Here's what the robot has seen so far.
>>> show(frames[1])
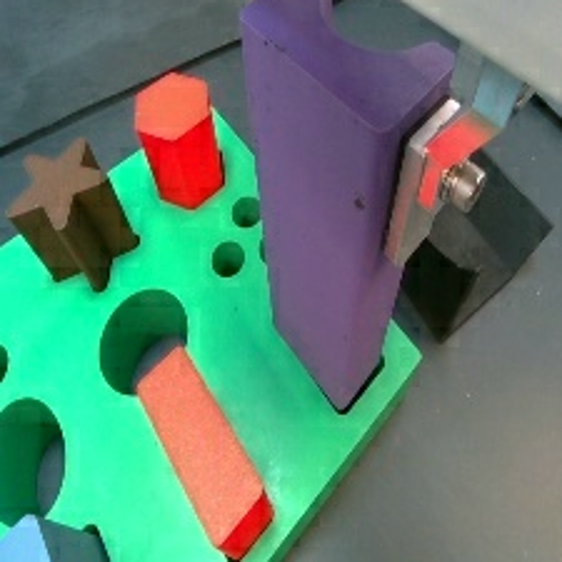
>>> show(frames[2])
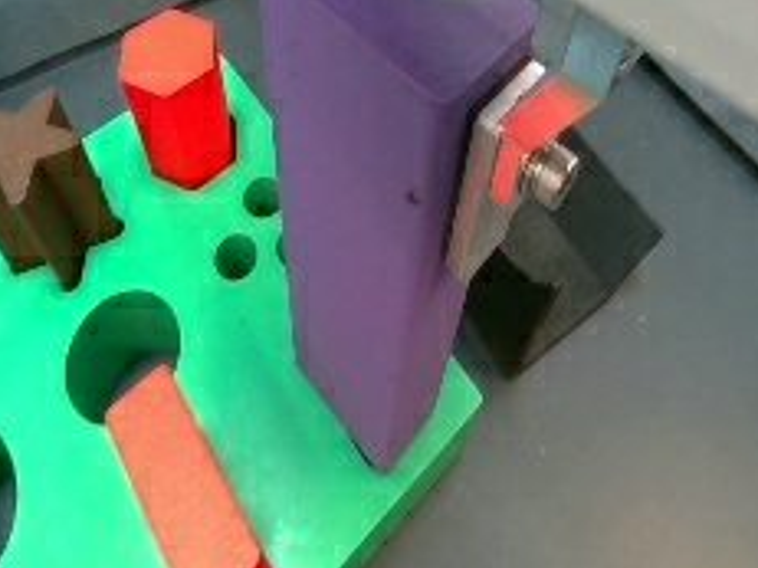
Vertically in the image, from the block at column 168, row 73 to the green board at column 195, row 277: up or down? down
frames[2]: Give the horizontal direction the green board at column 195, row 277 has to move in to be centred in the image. right
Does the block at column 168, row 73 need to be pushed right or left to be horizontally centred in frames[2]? right
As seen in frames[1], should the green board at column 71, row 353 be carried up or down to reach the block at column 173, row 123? up
